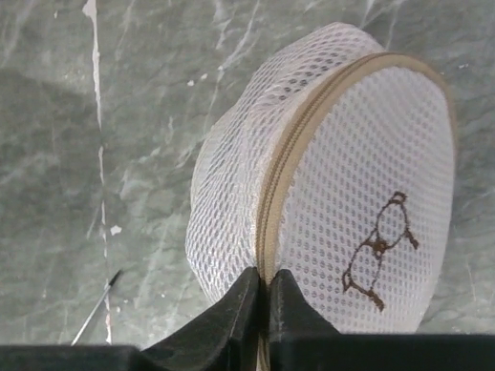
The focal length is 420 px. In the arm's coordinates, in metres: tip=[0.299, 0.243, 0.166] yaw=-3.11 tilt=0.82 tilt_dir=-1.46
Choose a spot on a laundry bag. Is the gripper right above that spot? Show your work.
Laundry bag: at (351, 191)
Spot straight below the gripper: (295, 242)
Gap right in the image ~ 0.031 m
Gap up in the image ~ 0.032 m
Image right, in the arm's axes = (cos(yaw), sin(yaw)) = (cos(-3.11), sin(-3.11)) = (-1.000, -0.032)
Image up, in the arm's axes = (-sin(yaw), cos(yaw)) = (0.032, -1.000)
Move = gap right * image right + gap up * image up = 0.031 * (-1.000, -0.032) + 0.032 * (0.032, -1.000) = (-0.030, -0.033) m
Target = tip + move = (0.299, 0.243) + (-0.030, -0.033) = (0.269, 0.210) m
Distance to move = sqrt((-0.030)**2 + (-0.033)**2) = 0.045 m
Lined up (within 0.02 m)? 0.045 >= 0.02, so no
